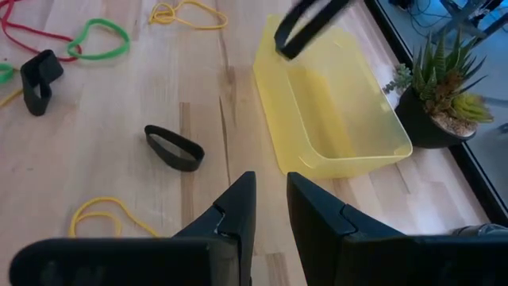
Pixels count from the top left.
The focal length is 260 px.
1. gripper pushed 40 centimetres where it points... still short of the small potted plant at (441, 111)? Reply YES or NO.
NO
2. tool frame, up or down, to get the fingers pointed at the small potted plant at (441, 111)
Down
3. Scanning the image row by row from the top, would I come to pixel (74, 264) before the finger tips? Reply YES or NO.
NO
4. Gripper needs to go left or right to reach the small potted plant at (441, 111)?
Right
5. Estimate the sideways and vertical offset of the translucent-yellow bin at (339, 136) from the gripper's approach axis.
9.7 centimetres right, 5.1 centimetres down
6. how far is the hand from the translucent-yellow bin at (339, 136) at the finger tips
Approximately 23.6 centimetres
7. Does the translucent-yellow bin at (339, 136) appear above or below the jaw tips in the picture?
Above
